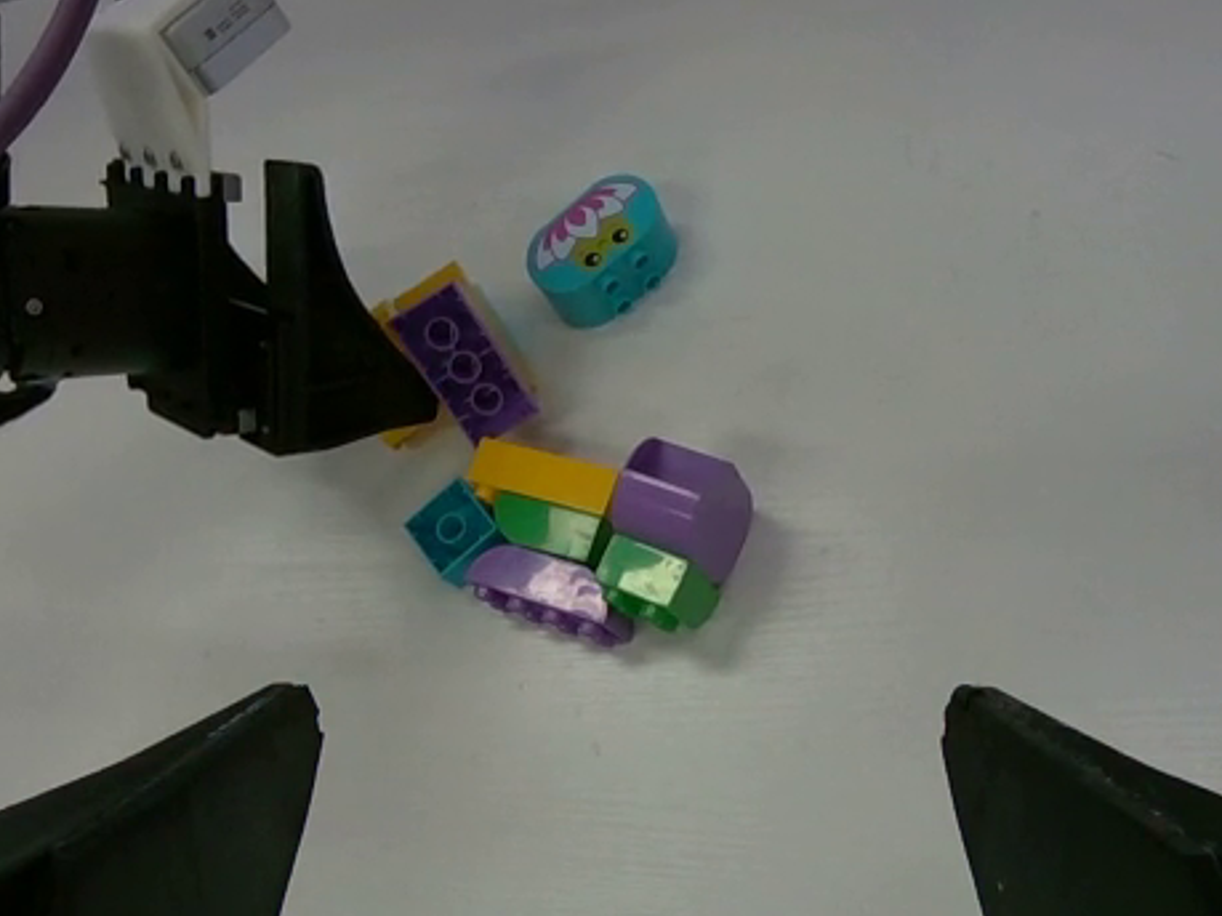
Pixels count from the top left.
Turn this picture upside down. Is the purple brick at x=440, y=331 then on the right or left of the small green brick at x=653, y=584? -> Right
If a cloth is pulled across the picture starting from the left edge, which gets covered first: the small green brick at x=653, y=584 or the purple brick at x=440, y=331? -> The purple brick
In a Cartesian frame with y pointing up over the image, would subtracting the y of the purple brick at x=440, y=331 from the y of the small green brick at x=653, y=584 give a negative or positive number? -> Negative
